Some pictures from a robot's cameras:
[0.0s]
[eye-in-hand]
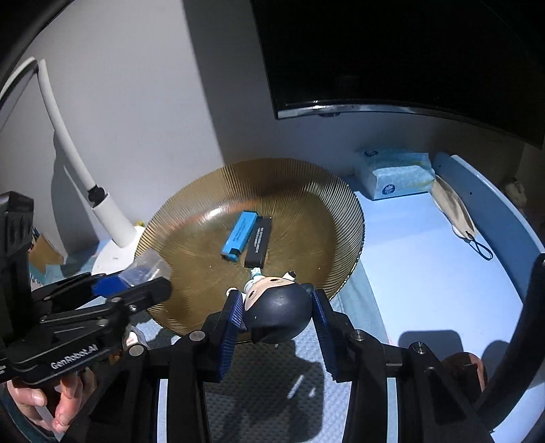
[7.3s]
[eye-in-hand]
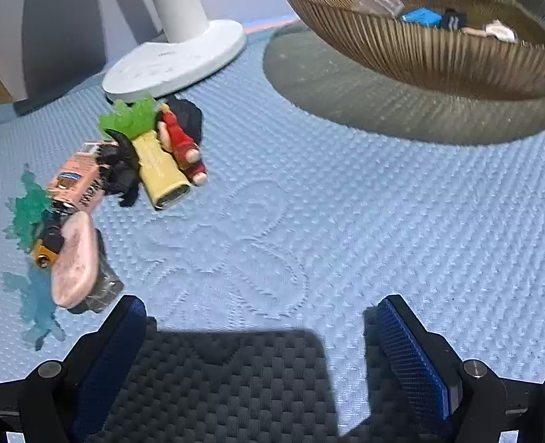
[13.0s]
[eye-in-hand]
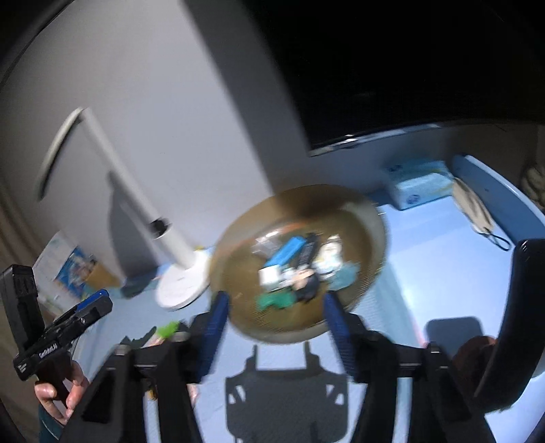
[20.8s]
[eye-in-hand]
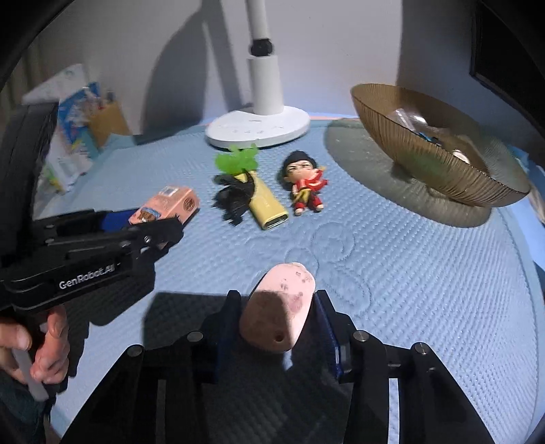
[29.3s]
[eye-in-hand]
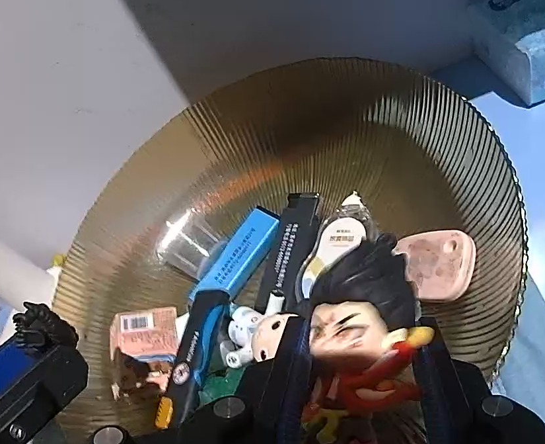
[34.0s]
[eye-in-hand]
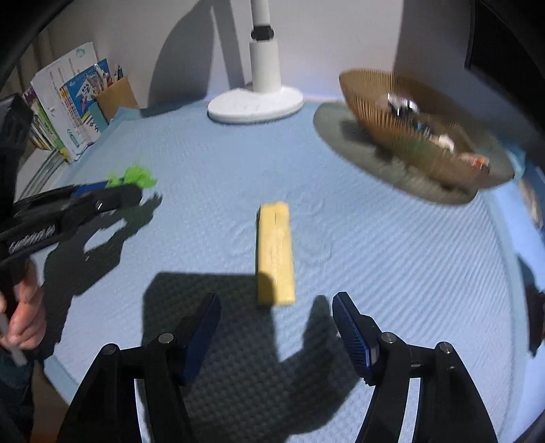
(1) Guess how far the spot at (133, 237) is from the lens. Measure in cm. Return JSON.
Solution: {"estimate_cm": 17.2}
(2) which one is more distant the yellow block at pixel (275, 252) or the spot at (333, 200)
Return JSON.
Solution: {"estimate": "spot at (333, 200)"}
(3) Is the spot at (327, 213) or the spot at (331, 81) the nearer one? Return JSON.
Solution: {"estimate": "spot at (327, 213)"}
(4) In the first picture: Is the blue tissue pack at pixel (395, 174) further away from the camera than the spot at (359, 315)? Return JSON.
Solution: {"estimate": true}
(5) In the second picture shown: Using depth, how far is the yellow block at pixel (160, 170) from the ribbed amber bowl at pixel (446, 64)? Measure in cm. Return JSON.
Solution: {"estimate_cm": 16.7}
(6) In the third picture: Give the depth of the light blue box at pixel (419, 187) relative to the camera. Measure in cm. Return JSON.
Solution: {"estimate_cm": 31.2}
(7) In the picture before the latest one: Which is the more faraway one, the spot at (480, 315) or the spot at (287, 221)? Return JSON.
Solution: {"estimate": "spot at (287, 221)"}
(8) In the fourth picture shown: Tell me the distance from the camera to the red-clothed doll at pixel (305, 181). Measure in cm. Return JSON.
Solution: {"estimate_cm": 17.4}
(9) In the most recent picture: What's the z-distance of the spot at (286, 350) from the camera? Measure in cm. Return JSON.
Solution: {"estimate_cm": 12.0}
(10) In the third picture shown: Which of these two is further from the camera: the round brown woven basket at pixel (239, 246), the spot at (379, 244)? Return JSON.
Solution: {"estimate": "round brown woven basket at pixel (239, 246)"}
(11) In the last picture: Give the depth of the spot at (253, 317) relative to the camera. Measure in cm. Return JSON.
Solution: {"estimate_cm": 13.2}
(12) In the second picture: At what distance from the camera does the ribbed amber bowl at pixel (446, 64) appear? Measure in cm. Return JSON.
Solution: {"estimate_cm": 13.5}
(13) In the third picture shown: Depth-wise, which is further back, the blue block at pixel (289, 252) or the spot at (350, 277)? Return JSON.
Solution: {"estimate": "blue block at pixel (289, 252)"}
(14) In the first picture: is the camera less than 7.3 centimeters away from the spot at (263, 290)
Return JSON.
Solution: {"estimate": false}
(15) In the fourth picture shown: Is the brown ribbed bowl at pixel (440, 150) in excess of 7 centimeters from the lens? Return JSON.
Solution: {"estimate": true}
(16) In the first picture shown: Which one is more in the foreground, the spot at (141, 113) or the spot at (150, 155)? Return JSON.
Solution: {"estimate": "spot at (141, 113)"}
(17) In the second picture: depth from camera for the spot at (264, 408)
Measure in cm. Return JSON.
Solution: {"estimate_cm": 11.2}
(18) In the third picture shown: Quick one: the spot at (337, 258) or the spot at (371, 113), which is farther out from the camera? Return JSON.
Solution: {"estimate": "spot at (337, 258)"}
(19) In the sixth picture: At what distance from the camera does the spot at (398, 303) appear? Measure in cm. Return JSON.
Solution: {"estimate_cm": 12.8}
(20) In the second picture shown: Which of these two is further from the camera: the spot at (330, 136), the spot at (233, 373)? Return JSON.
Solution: {"estimate": "spot at (330, 136)"}
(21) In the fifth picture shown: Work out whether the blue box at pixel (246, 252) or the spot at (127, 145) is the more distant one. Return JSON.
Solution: {"estimate": "spot at (127, 145)"}
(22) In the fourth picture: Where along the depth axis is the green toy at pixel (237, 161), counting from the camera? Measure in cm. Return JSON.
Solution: {"estimate_cm": 18.4}
